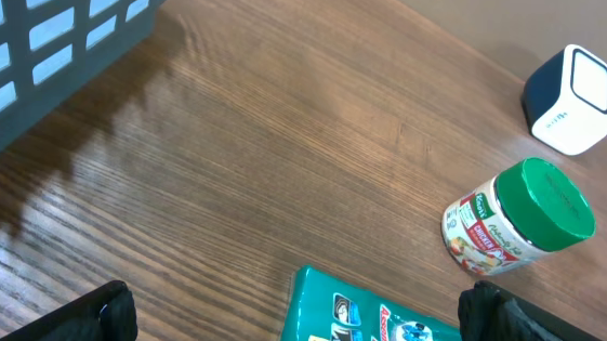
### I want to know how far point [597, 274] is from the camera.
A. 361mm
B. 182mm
A

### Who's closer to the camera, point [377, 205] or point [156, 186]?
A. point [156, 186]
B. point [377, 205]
A

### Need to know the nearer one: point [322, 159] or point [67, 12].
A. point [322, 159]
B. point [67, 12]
B

